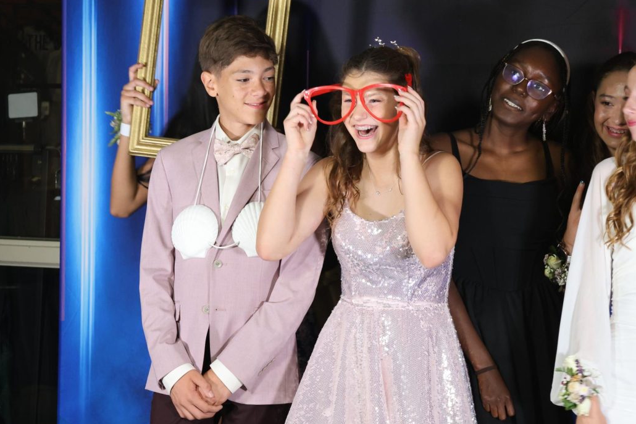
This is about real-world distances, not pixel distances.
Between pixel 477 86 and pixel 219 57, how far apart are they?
113 cm

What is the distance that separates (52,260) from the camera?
370 centimetres

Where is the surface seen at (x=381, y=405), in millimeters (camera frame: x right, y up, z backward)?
(176, -539, -2172)

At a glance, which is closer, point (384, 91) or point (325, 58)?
point (384, 91)

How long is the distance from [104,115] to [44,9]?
975 mm

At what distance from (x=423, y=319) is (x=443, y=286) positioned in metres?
0.16

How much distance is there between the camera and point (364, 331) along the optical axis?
2257mm

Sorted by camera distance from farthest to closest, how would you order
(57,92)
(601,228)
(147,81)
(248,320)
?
(57,92), (147,81), (248,320), (601,228)

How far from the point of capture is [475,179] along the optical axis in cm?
282

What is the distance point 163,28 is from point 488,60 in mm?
1328

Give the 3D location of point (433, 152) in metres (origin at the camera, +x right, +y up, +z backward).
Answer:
(0.35, 0.18, -2.36)

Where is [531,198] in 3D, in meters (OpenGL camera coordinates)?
(0.76, 0.05, -2.80)

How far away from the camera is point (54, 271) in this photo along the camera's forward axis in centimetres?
388

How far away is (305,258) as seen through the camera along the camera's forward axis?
8.47 ft

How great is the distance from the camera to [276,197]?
2.28 metres

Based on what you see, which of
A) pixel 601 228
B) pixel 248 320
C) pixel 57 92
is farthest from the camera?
pixel 57 92

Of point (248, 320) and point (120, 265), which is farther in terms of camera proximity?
point (120, 265)

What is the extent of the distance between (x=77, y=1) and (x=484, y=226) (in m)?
1.90

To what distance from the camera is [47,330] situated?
3871mm

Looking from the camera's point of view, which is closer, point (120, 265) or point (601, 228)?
point (601, 228)

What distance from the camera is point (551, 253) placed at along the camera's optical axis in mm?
2782

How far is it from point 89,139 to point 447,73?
1.53m

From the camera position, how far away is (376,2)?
3208 mm
